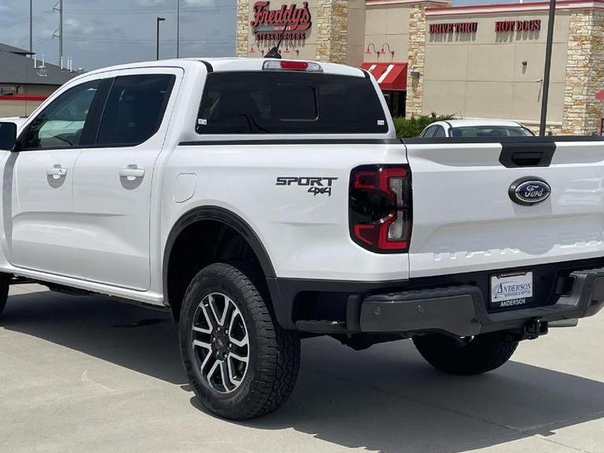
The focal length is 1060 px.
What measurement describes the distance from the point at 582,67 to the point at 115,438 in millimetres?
36169

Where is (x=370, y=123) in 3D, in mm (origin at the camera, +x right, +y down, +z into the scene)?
(472, -709, 7305)

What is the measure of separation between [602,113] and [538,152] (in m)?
35.3

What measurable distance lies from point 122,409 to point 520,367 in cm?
290

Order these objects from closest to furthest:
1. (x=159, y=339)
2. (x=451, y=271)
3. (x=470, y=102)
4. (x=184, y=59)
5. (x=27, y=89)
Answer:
(x=451, y=271)
(x=184, y=59)
(x=159, y=339)
(x=470, y=102)
(x=27, y=89)

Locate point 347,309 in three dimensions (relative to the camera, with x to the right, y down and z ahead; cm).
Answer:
(22, 41, 524)

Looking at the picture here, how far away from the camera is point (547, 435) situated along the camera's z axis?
579 centimetres

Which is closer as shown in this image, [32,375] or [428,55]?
[32,375]

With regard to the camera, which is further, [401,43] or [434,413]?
[401,43]

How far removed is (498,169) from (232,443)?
1.98m

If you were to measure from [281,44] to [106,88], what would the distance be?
1802 inches

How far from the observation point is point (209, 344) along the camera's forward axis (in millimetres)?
6012

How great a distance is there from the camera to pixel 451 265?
537 centimetres

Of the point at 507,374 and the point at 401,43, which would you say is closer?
the point at 507,374

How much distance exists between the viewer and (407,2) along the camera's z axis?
46356 mm

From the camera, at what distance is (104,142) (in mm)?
6907

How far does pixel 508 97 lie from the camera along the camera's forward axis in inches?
1636

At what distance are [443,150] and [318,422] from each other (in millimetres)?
1731

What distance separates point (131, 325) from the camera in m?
8.52

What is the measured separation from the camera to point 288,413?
6.14 meters

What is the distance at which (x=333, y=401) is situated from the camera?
6.44 metres

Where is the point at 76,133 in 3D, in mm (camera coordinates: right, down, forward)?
(-1530, -631, 7184)

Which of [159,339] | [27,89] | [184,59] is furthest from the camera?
[27,89]
